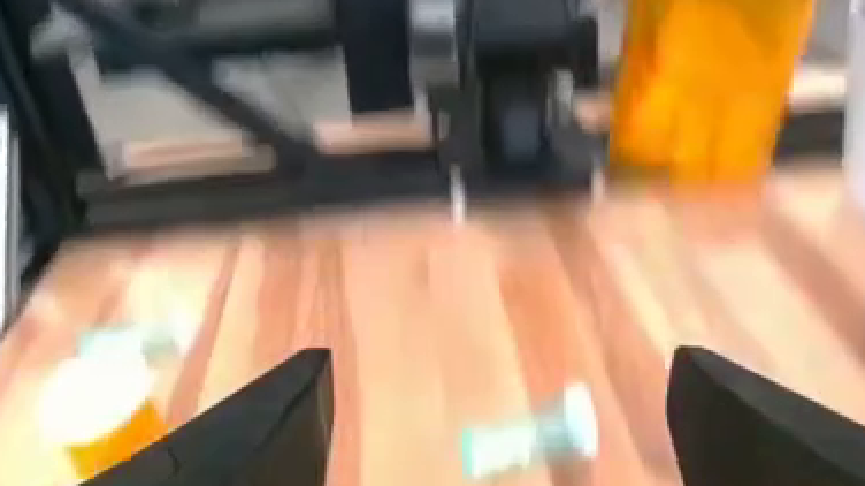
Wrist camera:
### how far left right up down to get on the white cap at (x=95, y=390)
(in cm) Positive means right and up.
-15.9, -11.4

### Please estimate how far the white cap at (x=95, y=390) lies ahead of the gripper tips along its pointing axis. (in cm)
18.5

